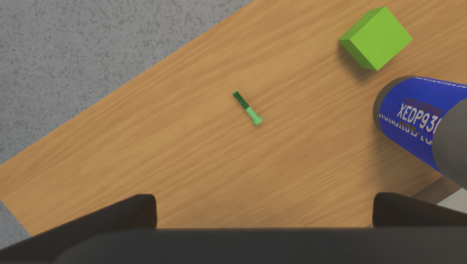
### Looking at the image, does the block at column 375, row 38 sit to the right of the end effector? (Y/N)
Y

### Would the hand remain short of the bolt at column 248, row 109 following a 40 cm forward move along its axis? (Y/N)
N

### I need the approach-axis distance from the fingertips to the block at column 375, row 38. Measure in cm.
The block at column 375, row 38: 15.0 cm.

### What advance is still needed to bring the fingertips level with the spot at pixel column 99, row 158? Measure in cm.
About 20.5 cm.

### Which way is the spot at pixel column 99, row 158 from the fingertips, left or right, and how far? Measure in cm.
I'd say 14.6 cm left.

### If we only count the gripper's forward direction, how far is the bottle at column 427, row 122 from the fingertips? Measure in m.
0.102 m in the pointing direction.

